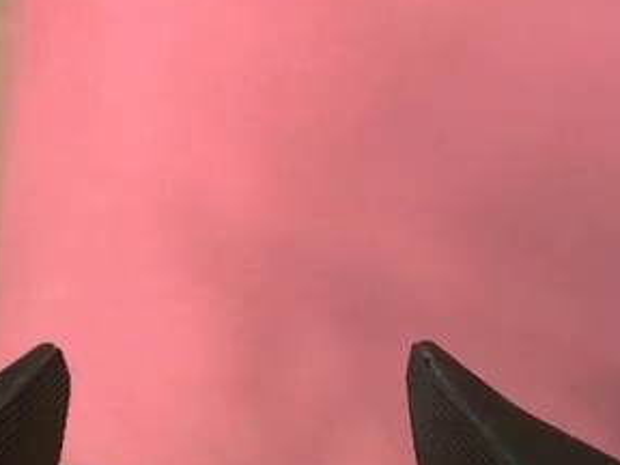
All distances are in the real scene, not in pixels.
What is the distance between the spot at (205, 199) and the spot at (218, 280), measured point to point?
The distance is about 2.6 cm.
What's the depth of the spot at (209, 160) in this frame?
Somewhere near 26.8 cm.
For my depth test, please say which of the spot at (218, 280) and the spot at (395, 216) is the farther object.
The more distant is the spot at (218, 280).
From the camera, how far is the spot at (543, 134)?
It's roughly 21.3 cm from the lens.
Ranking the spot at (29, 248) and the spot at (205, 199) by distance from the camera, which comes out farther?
The spot at (29, 248), I'd say.
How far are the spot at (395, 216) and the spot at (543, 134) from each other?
The distance is about 4.5 cm.
